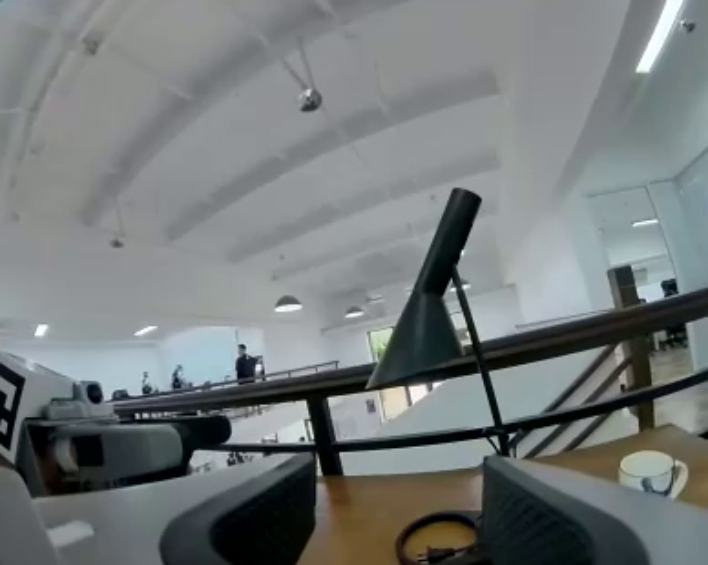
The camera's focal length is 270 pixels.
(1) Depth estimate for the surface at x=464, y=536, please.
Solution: ~1.1 feet
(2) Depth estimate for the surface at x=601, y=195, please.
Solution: ~8.5 feet
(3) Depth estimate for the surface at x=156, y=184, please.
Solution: ~11.8 feet
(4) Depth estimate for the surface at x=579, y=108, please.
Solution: ~4.6 feet
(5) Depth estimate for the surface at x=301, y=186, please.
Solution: ~14.2 feet
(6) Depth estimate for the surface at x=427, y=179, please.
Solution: ~14.5 feet
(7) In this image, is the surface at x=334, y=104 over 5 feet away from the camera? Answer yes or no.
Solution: Yes
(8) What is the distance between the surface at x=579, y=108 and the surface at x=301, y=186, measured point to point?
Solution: ~12.2 feet
